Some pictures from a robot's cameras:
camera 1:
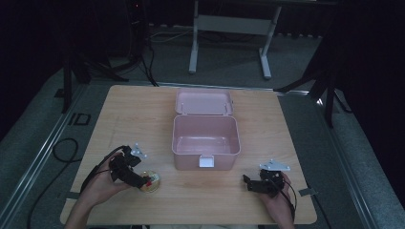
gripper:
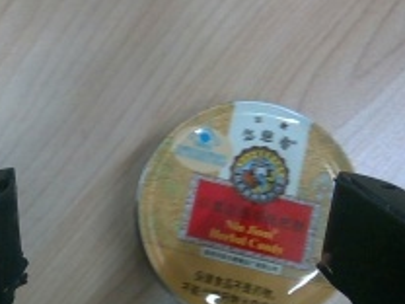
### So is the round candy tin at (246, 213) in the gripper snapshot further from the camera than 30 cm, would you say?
no

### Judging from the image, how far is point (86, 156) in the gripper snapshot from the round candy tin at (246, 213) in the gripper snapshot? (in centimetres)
Looks like 6.2 cm.

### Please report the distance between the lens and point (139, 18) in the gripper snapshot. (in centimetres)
Looks like 16.5 cm.

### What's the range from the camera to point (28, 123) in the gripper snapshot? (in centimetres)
Depth: 15.1 cm.

